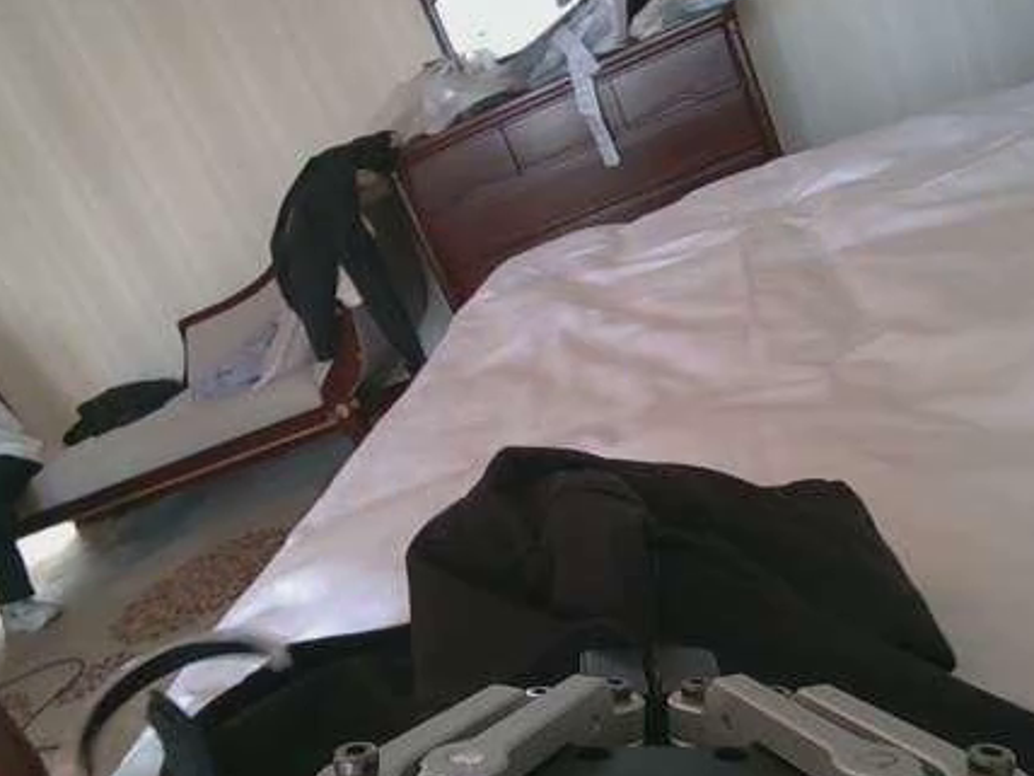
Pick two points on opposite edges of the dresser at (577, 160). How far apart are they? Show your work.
Real size ≈ 115.0 cm
Edge pixels: (419, 230), (757, 81)
Size in the image = √((757 - 419)² + (230 - 81)²) = 369 px
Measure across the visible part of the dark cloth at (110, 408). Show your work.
Real size ≈ 45.8 cm
Edge pixels: (73, 424), (178, 382)
Size in the image = √((178 - 73)² + (424 - 382)²) = 113 px
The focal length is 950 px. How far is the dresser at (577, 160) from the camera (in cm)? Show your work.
Distance from the camera = focal length · real size / size in the image = 950 · 115.0 / 369 = 296.1 cm
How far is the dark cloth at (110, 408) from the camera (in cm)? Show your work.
Distance from the camera = focal length · real size / size in the image = 950 · 45.8 / 113 = 385.0 cm
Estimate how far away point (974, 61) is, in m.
3.153
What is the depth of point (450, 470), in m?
0.741
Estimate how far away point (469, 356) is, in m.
1.116
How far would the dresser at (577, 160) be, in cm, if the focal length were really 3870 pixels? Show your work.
Distance from the camera = focal length · real size / size in the image = 3870 · 115.0 / 369 = 1206.1 cm
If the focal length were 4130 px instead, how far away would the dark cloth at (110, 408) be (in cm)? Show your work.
Distance from the camera = focal length · real size / size in the image = 4130 · 45.8 / 113 = 1673.9 cm
